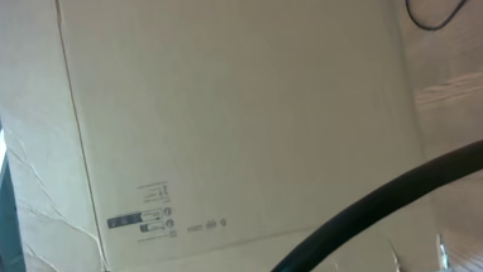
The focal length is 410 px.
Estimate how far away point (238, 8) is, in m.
0.823
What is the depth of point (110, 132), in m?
0.803
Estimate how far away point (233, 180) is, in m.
0.823
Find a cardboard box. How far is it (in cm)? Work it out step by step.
Pixel: (204, 94)
Opposite edges: (9, 151), (407, 85)
Span in the image = √((407 - 9)² + (151 - 85)²) = 403 px
Actual span ≈ 80.6 cm
Depth = focal length · actual span / span in the image = 410 · 80.6 / 403 = 82.0 cm
